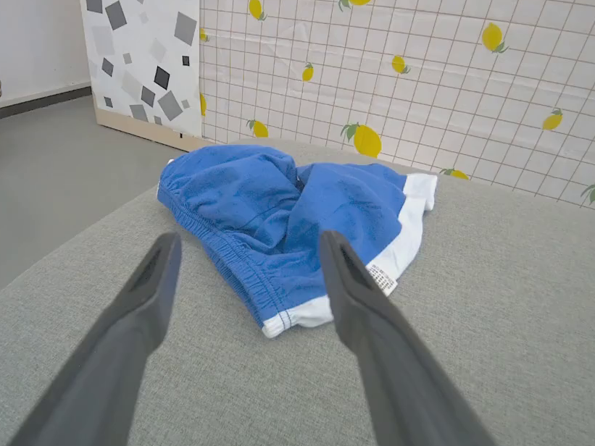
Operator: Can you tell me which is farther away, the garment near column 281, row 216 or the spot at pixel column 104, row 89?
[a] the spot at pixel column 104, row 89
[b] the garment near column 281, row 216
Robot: a
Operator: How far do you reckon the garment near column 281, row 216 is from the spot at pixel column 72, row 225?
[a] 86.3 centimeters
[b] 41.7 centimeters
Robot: a
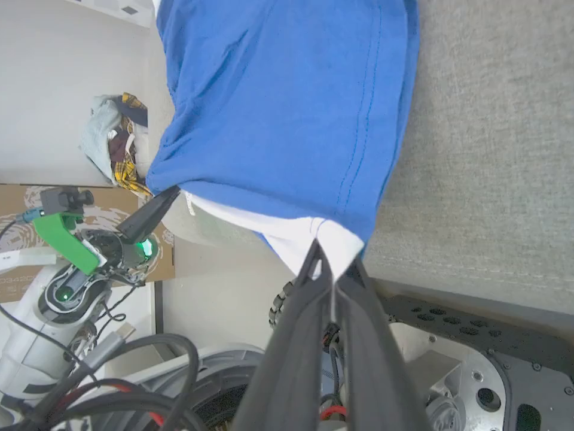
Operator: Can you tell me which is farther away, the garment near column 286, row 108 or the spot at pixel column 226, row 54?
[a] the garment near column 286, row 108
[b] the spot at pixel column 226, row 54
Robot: b
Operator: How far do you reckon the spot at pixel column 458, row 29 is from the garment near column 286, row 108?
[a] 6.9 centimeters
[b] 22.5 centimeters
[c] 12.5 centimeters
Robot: c
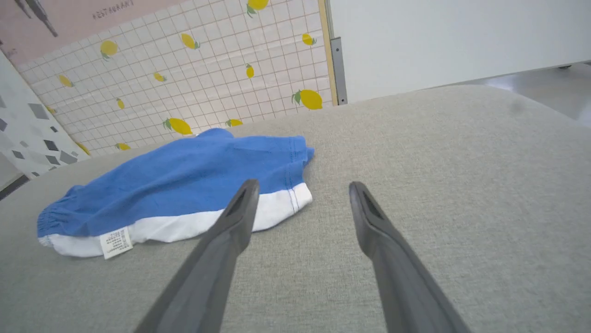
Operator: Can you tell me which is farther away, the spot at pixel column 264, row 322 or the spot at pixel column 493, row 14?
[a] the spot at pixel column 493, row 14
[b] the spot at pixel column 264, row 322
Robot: a
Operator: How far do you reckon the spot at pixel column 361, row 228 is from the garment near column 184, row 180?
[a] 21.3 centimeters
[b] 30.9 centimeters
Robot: a
